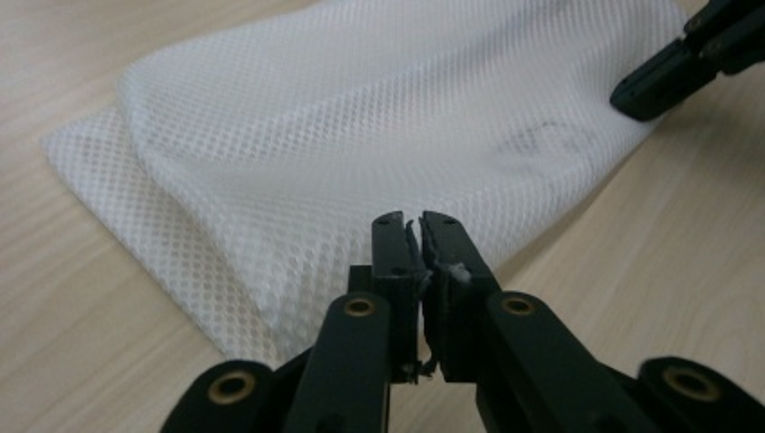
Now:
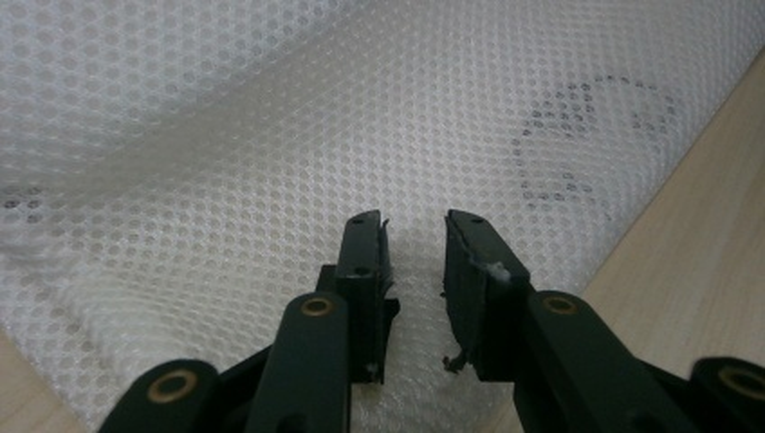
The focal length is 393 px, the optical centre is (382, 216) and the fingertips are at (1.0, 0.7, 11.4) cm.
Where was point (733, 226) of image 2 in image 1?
[646, 238]
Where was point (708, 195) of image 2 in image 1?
[631, 216]
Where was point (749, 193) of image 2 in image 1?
[661, 215]
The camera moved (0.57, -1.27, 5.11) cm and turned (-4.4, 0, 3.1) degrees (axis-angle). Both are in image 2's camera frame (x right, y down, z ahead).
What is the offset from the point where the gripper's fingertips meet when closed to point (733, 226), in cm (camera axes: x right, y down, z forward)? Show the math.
Same point in image 1: (646, 238)
Lens distortion: small
With the camera's turn undone = (646, 238) rotated by (4.4, 0, -3.1) degrees = (646, 194)
Parallax in x = 646 - 733 = -87 px
Pixels from centre = 646 - 382 = 264 px
Depth = (focal length * move right - pixels from centre * move ahead) / parallax = (393 * 0.57 - 264 * 5.11) / (-87) = (224.01 - 1349.04) / (-87) = -1125.03 / (-87) = 12.9 cm
Right of the camera = (x - centre x) * depth / focal length = (733 - 382) * 12.9 / 393 = 11.5 cm
Down from the camera = (y - centre y) * depth / focal length = (226 - 216) * 12.9 / 393 = 0.3 cm
From the fingertips = (right, down, depth) - fingertips = (11.5, 0.3, 12.9) - (1.0, 0.7, 11.4) = (10.5, -0.4, 1.5) cm
Is that point where the fingertips would close? no
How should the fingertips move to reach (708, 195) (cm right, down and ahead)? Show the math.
Same point in image 1: (631, 216)
Lens distortion: small
With the camera's turn undone = (631, 216) rotated by (4.4, 0, -3.1) degrees = (631, 172)
Parallax in x = 631 - 708 = -77 px
Pixels from centre = 631 - 382 = 249 px
Depth = (focal length * move right - pixels from centre * move ahead) / parallax = (393 * 0.57 - 249 * 5.11) / (-77) = (224.01 - 1272.39) / (-77) = -1048.38 / (-77) = 13.6 cm
Right of the camera = (x - centre x) * depth / focal length = (708 - 382) * 13.6 / 393 = 11.3 cm
Down from the camera = (y - centre y) * depth / focal length = (195 - 216) * 13.6 / 393 = -0.7 cm
From the fingertips = (right, down, depth) - fingertips = (11.3, -0.7, 13.6) - (1.0, 0.7, 11.4) = (10.3, -1.4, 2.2) cm
Is that point where the fingertips would close? no
